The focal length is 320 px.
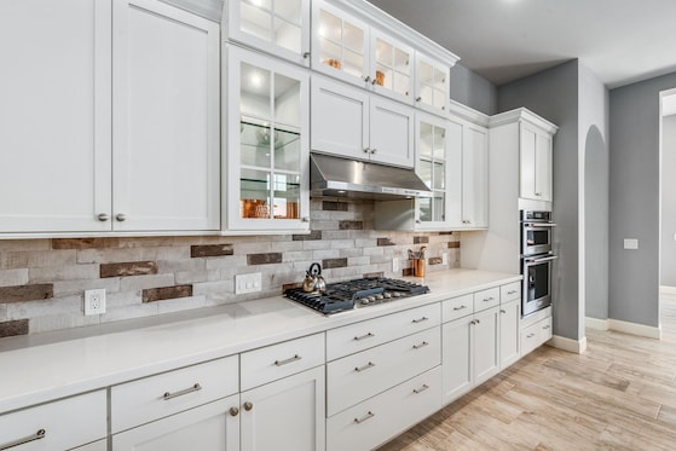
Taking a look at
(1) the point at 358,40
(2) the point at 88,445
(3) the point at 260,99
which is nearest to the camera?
(2) the point at 88,445

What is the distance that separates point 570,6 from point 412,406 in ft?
10.7

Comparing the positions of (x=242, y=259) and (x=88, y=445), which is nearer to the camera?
(x=88, y=445)

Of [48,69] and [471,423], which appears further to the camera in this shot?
[471,423]

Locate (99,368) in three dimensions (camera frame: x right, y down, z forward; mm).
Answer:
(-821, 492, 1091)

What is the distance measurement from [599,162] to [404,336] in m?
3.97

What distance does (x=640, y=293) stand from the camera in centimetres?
404

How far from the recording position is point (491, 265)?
132 inches

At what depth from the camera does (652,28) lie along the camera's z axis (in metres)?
2.93

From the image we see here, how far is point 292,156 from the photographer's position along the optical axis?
1849mm

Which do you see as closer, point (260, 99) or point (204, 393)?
point (204, 393)

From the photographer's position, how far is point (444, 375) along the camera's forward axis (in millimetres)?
2288

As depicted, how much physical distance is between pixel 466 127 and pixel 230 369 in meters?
2.89

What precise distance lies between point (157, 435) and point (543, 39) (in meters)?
4.11

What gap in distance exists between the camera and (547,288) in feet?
11.4

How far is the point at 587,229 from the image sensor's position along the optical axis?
429 cm

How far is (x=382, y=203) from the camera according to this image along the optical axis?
2681mm

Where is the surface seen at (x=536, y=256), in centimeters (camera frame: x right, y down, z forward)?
(202, 32, 332)

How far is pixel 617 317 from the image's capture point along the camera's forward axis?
4222mm

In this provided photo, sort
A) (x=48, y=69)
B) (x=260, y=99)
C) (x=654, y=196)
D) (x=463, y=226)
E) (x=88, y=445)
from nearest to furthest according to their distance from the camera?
(x=88, y=445) < (x=48, y=69) < (x=260, y=99) < (x=463, y=226) < (x=654, y=196)

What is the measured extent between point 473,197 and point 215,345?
275 cm

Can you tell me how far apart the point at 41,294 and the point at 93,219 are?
1.57ft

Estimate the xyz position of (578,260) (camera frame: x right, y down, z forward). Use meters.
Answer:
(2.54, 0.37, 3.43)
